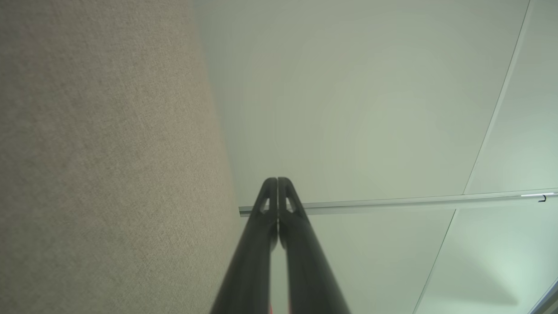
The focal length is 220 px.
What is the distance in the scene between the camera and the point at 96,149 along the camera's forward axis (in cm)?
15.0

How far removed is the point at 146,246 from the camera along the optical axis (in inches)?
7.73

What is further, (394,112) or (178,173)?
(394,112)

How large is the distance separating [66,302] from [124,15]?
8.27 inches

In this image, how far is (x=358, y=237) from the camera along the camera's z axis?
83.3 cm

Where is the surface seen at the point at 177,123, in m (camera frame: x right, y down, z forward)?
(-0.115, -0.037, 0.252)

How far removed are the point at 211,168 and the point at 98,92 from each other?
0.22 metres

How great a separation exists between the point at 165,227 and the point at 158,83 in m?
0.14

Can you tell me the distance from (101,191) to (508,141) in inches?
36.08

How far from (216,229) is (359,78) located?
0.47 metres

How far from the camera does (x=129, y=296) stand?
0.18 meters

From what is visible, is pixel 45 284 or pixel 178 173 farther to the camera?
pixel 178 173

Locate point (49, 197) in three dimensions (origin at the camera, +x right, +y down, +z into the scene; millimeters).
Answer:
(-130, 23, 122)

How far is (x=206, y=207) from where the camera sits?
1.084 feet

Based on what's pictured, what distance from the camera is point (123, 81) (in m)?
0.17

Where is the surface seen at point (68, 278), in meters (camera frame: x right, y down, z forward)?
(-0.130, 0.075, 0.132)

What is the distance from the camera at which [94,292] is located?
15.0 centimetres

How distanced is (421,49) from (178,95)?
21.66 inches

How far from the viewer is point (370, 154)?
647 millimetres

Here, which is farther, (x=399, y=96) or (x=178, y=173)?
(x=399, y=96)

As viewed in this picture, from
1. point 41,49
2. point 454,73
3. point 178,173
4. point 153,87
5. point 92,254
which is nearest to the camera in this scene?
point 41,49

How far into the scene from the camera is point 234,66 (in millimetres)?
589

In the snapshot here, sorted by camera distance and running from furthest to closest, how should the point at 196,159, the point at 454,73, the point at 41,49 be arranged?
the point at 454,73 → the point at 196,159 → the point at 41,49
